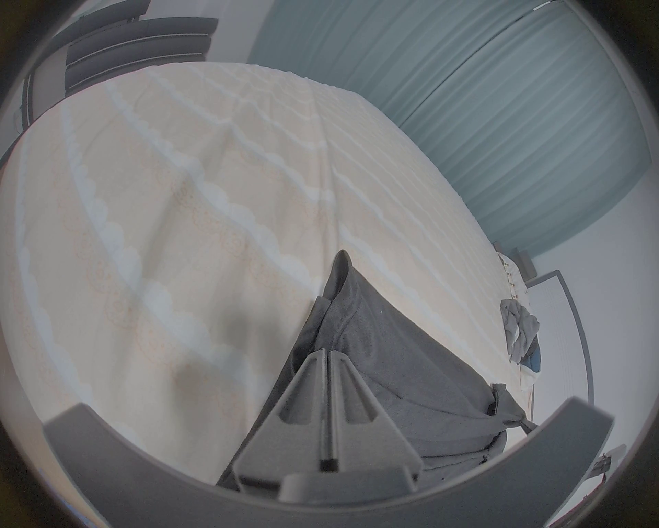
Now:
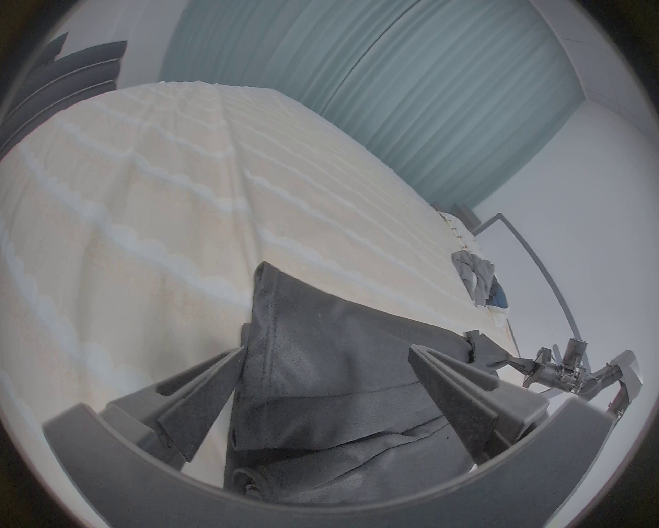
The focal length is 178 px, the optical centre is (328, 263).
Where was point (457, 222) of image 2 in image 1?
[513, 268]
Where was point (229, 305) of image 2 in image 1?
[299, 286]
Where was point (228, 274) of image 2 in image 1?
[304, 258]
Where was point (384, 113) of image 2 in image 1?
[463, 138]
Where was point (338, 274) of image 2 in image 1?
[398, 288]
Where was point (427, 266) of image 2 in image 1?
[476, 305]
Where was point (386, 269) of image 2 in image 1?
[440, 296]
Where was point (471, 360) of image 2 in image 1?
[490, 412]
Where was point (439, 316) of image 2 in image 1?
[475, 358]
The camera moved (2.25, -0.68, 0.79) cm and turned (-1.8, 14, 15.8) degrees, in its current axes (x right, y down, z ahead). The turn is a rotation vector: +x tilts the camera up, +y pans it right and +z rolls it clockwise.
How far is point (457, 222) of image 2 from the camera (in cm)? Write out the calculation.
In image 1: (513, 268)
Lens distortion: too large to triangulate
Depth by eye ≈ 119.6 cm
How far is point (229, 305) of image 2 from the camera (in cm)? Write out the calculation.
In image 1: (299, 286)
Lens distortion: too large to triangulate
Depth by eye ≈ 11.2 cm
